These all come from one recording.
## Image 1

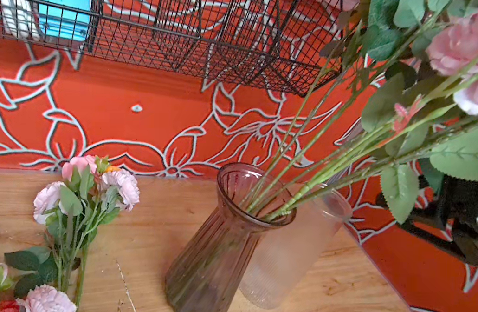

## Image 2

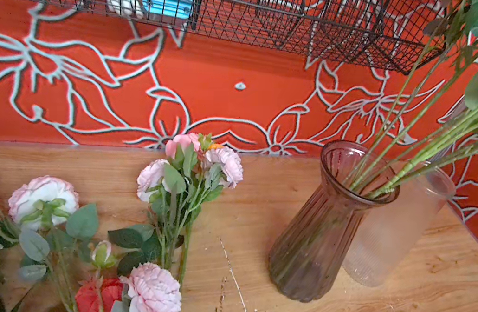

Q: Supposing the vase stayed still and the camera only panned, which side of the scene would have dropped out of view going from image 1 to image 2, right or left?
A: right
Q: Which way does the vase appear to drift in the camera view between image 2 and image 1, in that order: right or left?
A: left
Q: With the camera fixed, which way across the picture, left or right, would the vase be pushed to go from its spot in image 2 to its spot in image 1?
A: left
